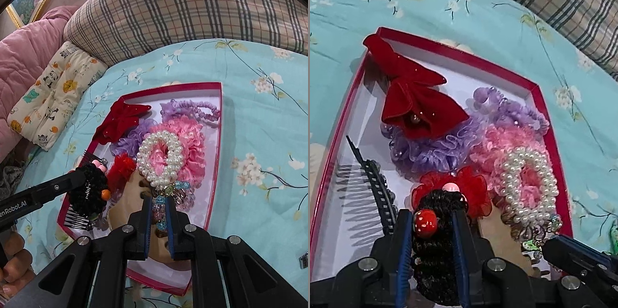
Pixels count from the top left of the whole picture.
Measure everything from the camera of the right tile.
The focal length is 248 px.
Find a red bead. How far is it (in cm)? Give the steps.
Location: (425, 218)
Opposite edges: (426, 208), (426, 238)
Size in pixels = 238 - 208 = 30 px
Real size ≈ 1.4 cm
Depth = focal length × real size / size in pixels = 248 × 1.4 / 30 = 11.6 cm
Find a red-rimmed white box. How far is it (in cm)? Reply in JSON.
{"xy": [538, 100], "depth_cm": 28.4}
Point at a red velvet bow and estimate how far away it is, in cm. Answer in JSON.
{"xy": [414, 100], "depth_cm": 17.6}
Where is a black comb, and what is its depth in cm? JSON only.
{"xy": [375, 187], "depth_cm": 16.9}
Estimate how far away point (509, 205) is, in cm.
17.9
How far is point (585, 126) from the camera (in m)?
0.341
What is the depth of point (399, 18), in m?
0.281
